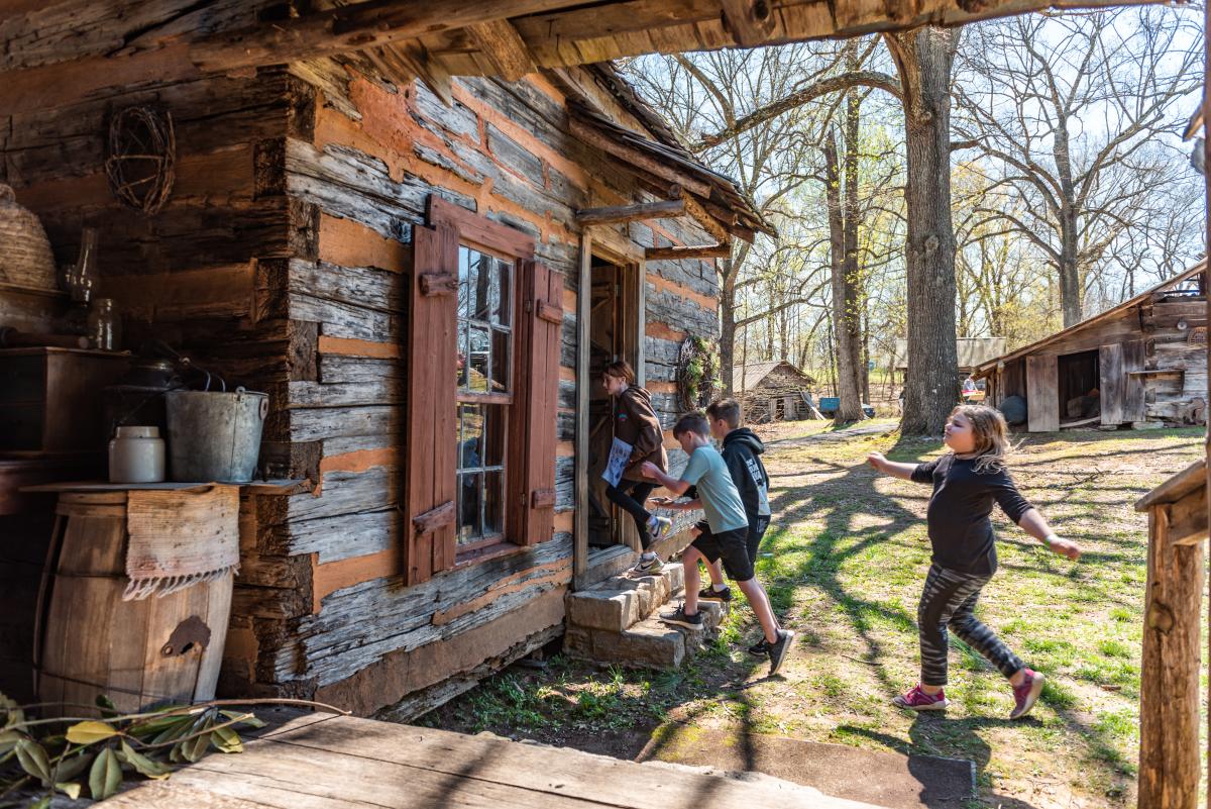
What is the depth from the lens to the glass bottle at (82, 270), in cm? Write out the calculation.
Edge pixels: (83, 228), (81, 303)
Actual size across the line of sight ~ 33.9 cm
Size in the image = sqrt((83 - 81)**2 + (303 - 228)**2) = 75 px
Focal length ~ 750 px
Depth = focal length * actual size / size in the image = 750 * 33.9 / 75 = 339.0 cm
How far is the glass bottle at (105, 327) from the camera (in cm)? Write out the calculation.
Edge pixels: (105, 297), (106, 351)
Actual size across the line of sight ~ 23.1 cm
Size in the image = sqrt((106 - 105)**2 + (351 - 297)**2) = 54 px
Depth = focal length * actual size / size in the image = 750 * 23.1 / 54 = 320.8 cm
